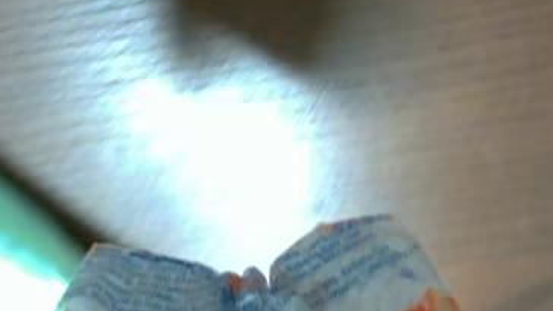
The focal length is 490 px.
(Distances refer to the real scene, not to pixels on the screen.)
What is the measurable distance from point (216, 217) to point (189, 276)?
0.278 feet

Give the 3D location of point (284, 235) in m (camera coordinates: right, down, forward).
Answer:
(0.003, 0.028, 0.173)

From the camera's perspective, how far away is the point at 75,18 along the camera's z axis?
118mm

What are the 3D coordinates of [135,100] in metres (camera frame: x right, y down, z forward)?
(-0.039, -0.015, 0.134)

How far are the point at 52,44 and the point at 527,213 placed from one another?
0.528ft

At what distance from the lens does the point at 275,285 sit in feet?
0.27

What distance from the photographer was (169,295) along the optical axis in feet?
0.25

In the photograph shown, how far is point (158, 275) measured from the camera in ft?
0.26

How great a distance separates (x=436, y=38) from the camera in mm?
131

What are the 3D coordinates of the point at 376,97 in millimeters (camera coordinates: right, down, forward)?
(28, -16, 141)

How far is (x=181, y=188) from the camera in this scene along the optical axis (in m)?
0.15

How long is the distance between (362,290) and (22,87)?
104 millimetres

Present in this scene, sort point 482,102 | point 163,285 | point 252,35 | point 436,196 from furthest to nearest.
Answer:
point 436,196
point 482,102
point 252,35
point 163,285

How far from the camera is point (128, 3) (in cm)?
11.7

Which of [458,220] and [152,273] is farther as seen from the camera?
[458,220]

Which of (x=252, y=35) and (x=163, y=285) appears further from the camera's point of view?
(x=252, y=35)

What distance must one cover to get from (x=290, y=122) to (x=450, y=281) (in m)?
0.10

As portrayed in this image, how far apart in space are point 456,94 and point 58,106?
11.1cm

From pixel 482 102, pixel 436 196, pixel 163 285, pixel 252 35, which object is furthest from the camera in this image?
pixel 436 196

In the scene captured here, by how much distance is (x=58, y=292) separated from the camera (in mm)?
145

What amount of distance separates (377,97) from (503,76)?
0.114 ft

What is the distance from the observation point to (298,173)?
0.16m

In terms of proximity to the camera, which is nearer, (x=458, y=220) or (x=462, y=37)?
(x=462, y=37)
